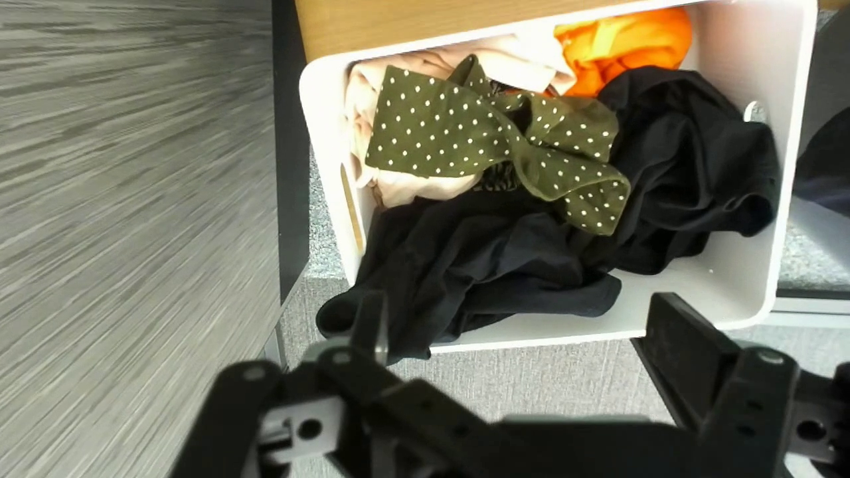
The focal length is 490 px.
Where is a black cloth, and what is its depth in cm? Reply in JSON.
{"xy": [470, 263], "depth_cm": 44.6}
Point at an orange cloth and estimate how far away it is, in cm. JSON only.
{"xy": [612, 45], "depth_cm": 44.1}
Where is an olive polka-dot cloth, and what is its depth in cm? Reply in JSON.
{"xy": [453, 128], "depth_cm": 39.9}
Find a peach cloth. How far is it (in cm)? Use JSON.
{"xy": [520, 57], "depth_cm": 43.5}
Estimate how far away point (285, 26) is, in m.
1.019
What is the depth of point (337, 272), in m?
1.430
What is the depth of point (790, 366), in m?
0.113
